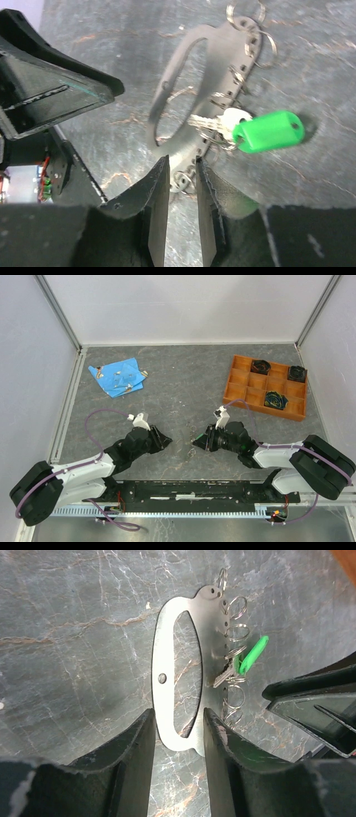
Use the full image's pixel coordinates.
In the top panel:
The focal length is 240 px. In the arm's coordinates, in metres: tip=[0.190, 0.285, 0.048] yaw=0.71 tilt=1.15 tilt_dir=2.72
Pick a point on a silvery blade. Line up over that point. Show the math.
Silvery blade: at (204, 120)
Spot straight below the gripper: (221, 160)
Gap right in the image ≈ -0.014 m
Gap up in the image ≈ 0.030 m
Image right, in the arm's axes = (cos(yaw), sin(yaw)) = (cos(0.71), sin(0.71)) = (0.758, 0.652)
Image up, in the arm's axes = (-sin(yaw), cos(yaw)) = (-0.652, 0.758)
Move = gap right × image right + gap up × image up = -0.014 × (0.758, 0.652) + 0.030 × (-0.652, 0.758) = (-0.030, 0.014) m
Target = tip + move = (0.190, 0.285) + (-0.030, 0.014) = (0.160, 0.299) m
Distance to move = √((-0.030)² + 0.014²) = 0.033 m
Lined up to begin with (within 0.02 m)? 0.033 ≥ 0.02, so no
